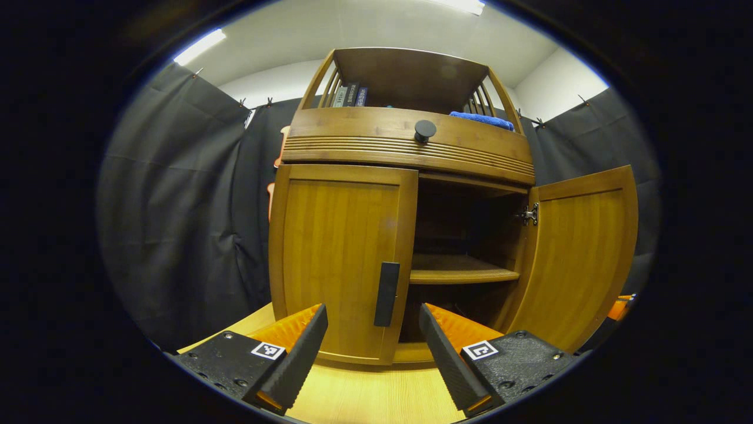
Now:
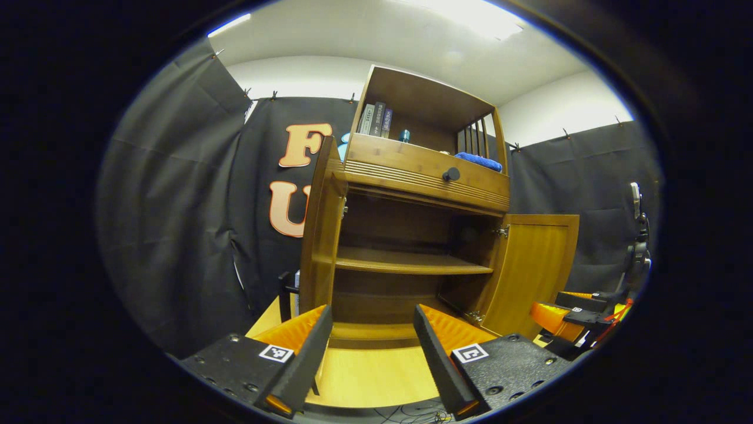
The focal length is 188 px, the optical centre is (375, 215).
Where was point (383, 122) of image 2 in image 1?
[356, 100]
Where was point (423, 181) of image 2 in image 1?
[386, 146]
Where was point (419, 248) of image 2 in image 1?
[427, 248]
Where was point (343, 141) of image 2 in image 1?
hidden
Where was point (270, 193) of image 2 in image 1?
[268, 195]
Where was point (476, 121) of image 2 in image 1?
[476, 90]
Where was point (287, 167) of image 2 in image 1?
hidden
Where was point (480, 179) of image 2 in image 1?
[480, 139]
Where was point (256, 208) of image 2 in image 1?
[259, 212]
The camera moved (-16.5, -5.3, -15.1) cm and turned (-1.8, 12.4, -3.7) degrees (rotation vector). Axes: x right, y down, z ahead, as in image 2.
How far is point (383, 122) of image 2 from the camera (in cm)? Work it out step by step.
Match in image 1: (356, 100)
Lens distortion: too large to triangulate
Depth ≈ 62.2 cm
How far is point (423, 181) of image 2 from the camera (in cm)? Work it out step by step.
Match in image 1: (386, 146)
Lens distortion: too large to triangulate
Depth ≈ 46.3 cm
